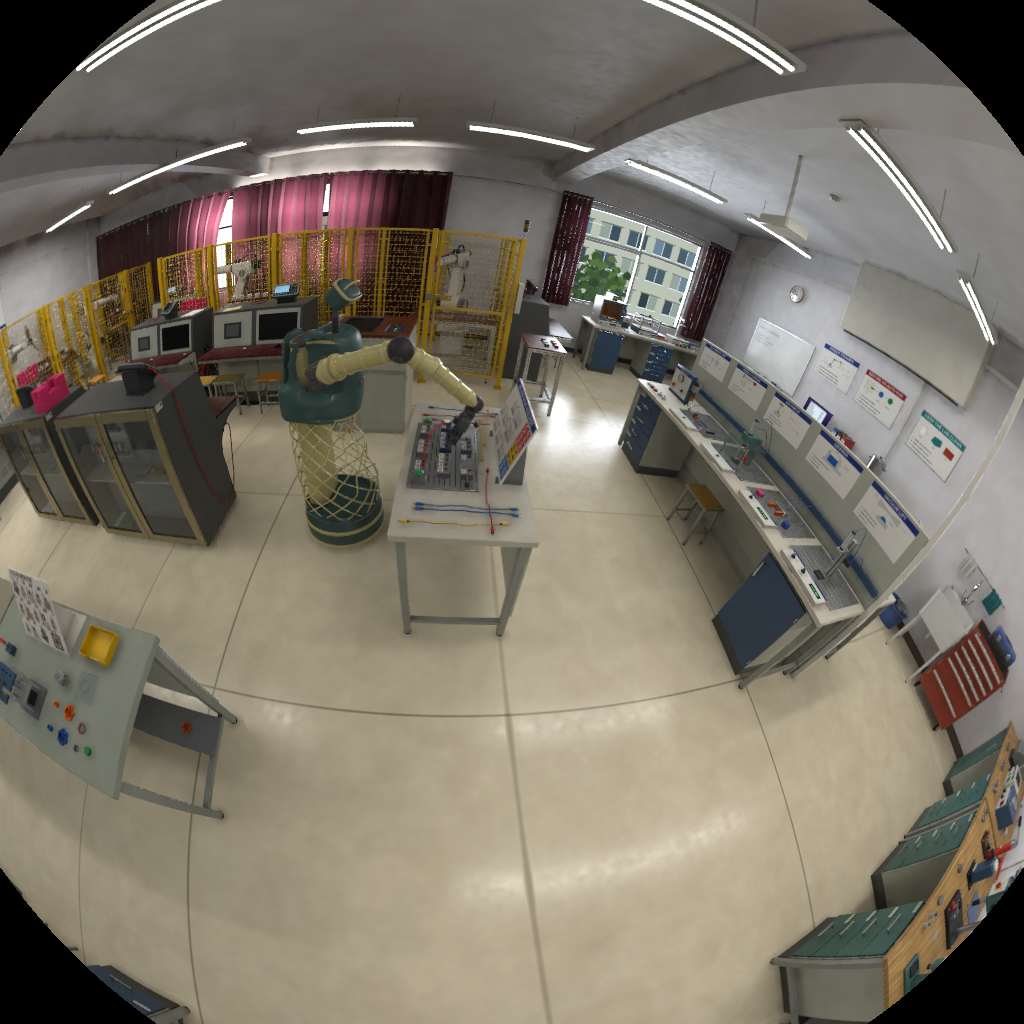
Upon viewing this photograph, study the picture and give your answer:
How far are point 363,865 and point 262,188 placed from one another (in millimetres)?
7921

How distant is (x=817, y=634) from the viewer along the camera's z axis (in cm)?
186.2

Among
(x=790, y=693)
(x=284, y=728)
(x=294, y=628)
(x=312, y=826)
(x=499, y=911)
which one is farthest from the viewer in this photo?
(x=790, y=693)

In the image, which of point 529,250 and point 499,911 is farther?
point 529,250

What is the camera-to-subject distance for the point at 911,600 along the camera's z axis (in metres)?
2.40

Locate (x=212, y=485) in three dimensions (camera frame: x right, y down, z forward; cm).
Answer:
(-209.9, -18.6, 204.6)

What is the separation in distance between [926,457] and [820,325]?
249.7 centimetres

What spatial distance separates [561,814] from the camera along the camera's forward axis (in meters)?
1.34

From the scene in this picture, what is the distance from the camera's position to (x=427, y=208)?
4.39 m

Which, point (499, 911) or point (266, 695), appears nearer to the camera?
point (499, 911)

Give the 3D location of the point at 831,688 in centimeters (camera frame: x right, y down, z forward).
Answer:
(251.4, 138.9, 196.2)

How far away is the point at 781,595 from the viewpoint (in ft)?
5.73

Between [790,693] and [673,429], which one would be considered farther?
[673,429]

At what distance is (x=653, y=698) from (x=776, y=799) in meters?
1.11

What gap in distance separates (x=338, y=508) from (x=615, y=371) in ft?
18.03

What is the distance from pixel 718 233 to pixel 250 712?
8.83 metres

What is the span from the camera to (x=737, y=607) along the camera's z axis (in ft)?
6.90

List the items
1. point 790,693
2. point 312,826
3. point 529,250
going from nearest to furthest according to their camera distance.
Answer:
point 312,826
point 790,693
point 529,250

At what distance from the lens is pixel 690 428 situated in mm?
2768

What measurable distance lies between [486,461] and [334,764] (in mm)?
1696

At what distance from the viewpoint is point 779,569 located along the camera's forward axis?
5.866 ft

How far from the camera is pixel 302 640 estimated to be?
177.4 cm

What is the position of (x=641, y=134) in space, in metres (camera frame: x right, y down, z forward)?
(1.014, -2.957, 1.743)
